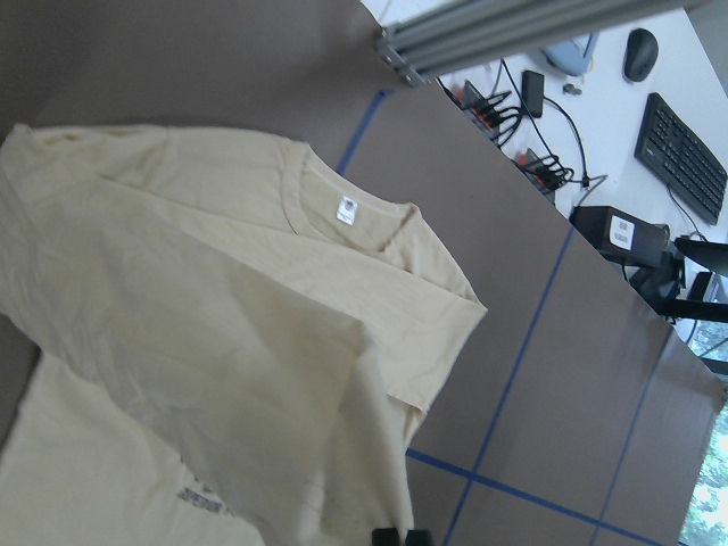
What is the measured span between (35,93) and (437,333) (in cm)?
46.9

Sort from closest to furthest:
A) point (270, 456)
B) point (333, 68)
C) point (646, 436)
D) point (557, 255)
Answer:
point (270, 456) < point (333, 68) < point (557, 255) < point (646, 436)

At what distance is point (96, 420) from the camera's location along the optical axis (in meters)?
0.43

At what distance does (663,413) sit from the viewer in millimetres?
1103

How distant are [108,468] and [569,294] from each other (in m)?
0.67

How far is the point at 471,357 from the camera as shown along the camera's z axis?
0.71 meters

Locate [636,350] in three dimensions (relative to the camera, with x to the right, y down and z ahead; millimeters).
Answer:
(511, 141, 993)

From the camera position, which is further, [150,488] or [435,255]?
[435,255]

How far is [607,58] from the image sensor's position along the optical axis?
1.01 meters

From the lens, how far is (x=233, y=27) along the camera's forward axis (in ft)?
1.54

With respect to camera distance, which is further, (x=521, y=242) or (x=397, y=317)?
(x=521, y=242)

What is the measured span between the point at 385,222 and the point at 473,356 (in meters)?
0.24

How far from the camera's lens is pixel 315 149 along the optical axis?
53.7 cm

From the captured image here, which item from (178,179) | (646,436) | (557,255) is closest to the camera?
(178,179)

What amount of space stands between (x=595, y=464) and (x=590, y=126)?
0.62 metres

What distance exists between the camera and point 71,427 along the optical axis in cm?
42.0

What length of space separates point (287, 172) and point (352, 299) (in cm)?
15.2

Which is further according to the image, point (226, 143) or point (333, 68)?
point (333, 68)

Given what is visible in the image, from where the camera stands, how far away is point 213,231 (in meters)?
0.47

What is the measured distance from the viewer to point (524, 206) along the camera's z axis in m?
0.74

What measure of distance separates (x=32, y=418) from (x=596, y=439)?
87.5cm

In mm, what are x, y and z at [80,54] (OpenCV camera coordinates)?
(-216, -169, 400)

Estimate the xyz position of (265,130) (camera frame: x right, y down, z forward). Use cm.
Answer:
(-9.4, -13.8, 50.1)
